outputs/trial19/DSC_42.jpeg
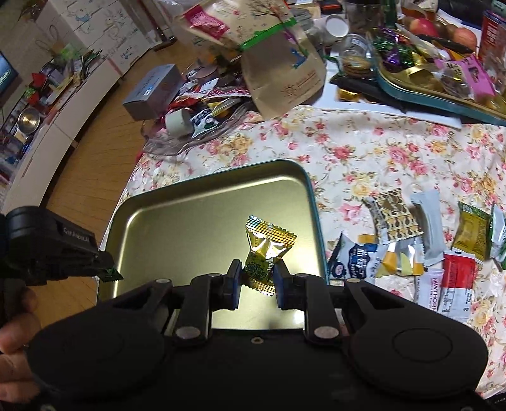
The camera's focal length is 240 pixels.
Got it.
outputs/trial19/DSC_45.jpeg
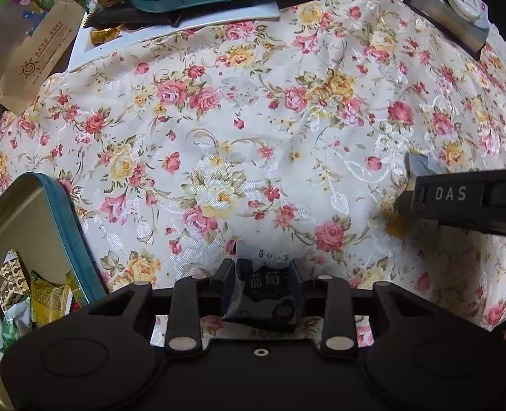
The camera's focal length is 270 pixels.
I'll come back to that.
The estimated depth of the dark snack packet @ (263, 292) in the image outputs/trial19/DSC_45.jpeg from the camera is 7.2 inches.
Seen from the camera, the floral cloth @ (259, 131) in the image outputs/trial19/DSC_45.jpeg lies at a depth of 8.2 inches.
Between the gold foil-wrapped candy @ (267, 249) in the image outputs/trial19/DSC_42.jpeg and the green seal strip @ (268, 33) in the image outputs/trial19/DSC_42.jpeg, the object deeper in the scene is the green seal strip.
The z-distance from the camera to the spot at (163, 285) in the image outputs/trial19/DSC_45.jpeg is 7.5 inches.
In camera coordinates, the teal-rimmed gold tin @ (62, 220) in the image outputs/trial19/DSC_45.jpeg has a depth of 7.0 inches.
